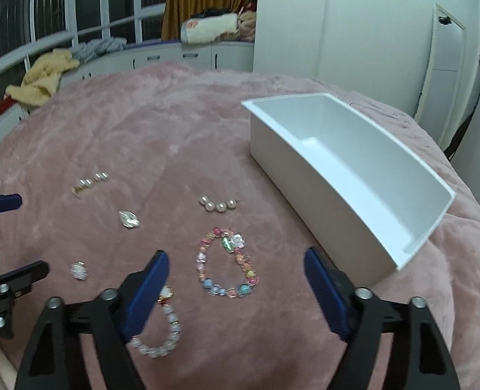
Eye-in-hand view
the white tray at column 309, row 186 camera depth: 0.22 meters
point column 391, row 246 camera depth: 0.13 meters
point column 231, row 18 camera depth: 1.16 meters
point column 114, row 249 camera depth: 0.22 meters
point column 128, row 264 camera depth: 0.21 meters
